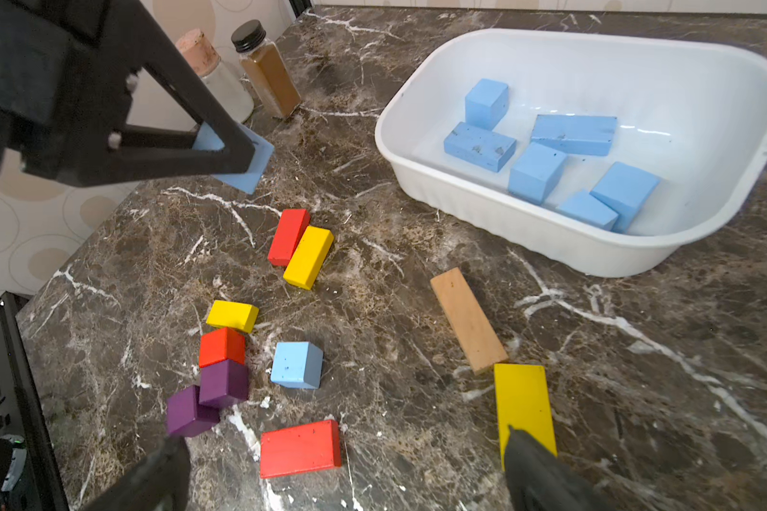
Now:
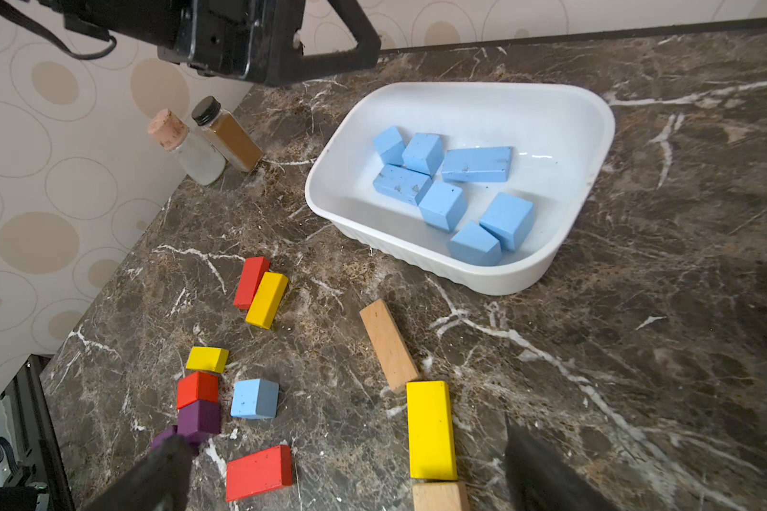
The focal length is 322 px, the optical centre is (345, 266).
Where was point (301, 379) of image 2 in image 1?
[351, 348]
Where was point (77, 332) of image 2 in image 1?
[64, 272]
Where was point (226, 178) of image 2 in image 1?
[255, 122]
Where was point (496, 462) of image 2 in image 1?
[605, 463]
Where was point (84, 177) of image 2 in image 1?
hidden
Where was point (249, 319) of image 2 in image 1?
[287, 276]
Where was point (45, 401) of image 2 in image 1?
[22, 345]
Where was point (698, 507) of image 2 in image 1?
out of view
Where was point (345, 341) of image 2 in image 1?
[406, 311]
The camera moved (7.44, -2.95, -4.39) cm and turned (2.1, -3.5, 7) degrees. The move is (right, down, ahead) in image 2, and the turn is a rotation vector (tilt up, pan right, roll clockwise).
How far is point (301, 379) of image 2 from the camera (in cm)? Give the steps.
In image 1: (351, 348)
Lens distortion: small
With the camera's turn undone = (351, 348) rotated by (-2.1, 3.5, -7) degrees = (382, 358)
Parallax in x = 382 − 301 = 81 px
Pixels from centre = 382 − 345 = 37 px
Depth = (focal length × move right − pixels from centre × move ahead) / parallax = (322 × 7.44 − 37 × (-4.39)) / 81 = (2395.68 − (-162.43)) / 81 = 2558.11 / 81 = 31.6 cm
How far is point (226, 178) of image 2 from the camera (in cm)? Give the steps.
In image 1: (255, 122)
Lens distortion: small, but non-square pixels can throw off triangulation
Depth by eye ≈ 55.5 cm
